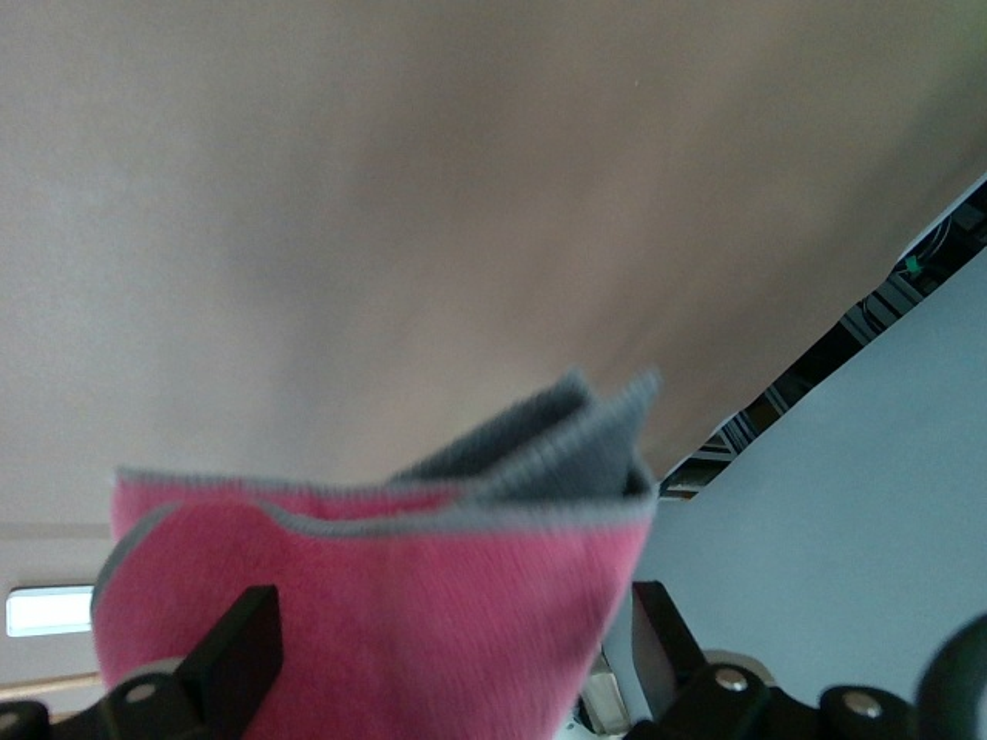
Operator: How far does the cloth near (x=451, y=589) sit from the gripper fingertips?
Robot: 1.4 cm.
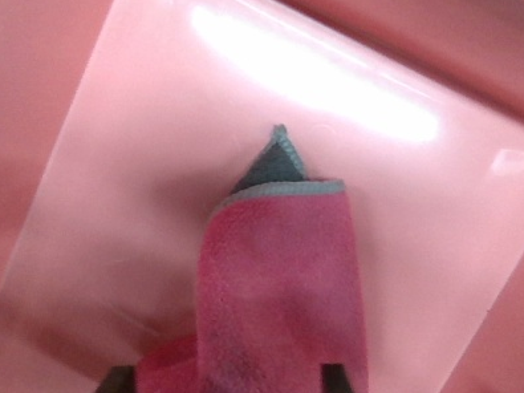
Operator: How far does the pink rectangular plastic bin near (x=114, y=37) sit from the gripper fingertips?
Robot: 15.3 cm.
